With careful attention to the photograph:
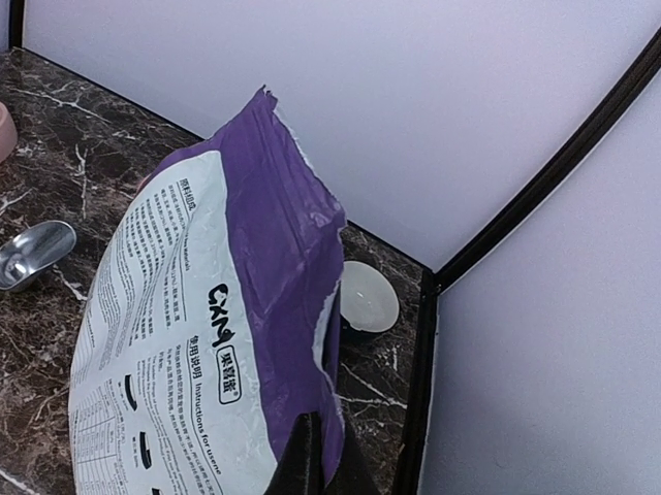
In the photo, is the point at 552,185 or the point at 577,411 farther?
the point at 552,185

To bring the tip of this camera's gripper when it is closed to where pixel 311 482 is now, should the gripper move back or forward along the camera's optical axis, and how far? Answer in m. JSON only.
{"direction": "back", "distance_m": 0.031}

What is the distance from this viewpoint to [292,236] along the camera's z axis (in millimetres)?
136

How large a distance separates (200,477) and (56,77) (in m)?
0.809

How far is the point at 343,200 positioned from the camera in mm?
660

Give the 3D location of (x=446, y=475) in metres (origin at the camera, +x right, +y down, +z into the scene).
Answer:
(0.171, 0.308, 0.391)

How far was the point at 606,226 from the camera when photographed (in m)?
0.354

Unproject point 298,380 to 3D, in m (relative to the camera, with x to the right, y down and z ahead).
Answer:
(-0.007, 0.042, 0.109)

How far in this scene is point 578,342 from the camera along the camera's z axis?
12.65 inches

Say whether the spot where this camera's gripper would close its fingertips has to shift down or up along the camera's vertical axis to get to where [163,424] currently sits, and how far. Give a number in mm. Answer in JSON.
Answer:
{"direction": "down", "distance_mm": 23}

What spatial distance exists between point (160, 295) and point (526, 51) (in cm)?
56.0

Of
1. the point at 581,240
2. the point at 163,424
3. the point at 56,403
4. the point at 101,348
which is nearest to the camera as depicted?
the point at 163,424

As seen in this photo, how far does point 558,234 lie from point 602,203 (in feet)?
0.287

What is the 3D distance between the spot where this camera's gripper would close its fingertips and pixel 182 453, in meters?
0.069

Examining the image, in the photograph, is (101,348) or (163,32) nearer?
(101,348)

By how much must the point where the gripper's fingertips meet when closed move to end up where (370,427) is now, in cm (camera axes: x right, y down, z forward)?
(6.3, 17.5, 31.4)

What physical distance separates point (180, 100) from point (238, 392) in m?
0.637

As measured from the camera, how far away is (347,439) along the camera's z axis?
0.077 m

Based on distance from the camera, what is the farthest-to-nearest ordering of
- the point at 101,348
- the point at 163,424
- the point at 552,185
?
the point at 552,185
the point at 101,348
the point at 163,424

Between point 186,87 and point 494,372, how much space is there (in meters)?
0.702

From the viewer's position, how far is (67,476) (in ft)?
0.737

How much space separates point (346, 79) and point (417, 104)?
120 mm

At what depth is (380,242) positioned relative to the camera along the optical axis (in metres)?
0.682

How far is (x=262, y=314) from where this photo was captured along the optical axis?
0.432 feet

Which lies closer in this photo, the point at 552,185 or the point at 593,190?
the point at 593,190

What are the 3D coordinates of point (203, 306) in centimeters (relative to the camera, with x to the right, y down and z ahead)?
(-5.1, 2.5, 14.7)

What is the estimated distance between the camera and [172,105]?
24.26 inches
